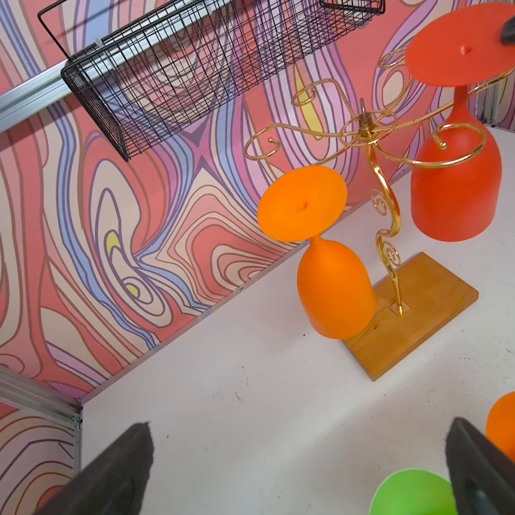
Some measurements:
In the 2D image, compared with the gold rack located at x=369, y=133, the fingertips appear lower.
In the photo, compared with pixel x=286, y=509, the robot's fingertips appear higher.
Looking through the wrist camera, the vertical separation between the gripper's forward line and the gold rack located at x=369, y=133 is 6.3 cm up.
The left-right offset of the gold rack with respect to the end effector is 7.9 cm right.
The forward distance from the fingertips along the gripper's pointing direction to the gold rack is 26.5 cm.
